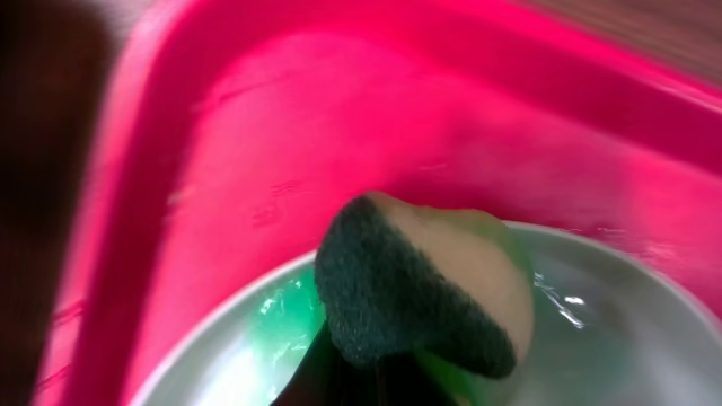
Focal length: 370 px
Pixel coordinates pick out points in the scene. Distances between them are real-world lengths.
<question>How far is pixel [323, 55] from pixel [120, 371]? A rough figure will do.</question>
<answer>10 cm</answer>
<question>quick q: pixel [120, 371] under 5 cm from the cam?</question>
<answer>nope</answer>
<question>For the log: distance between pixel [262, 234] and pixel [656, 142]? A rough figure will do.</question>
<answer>12 cm</answer>
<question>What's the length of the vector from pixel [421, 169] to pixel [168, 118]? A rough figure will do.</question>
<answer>7 cm</answer>
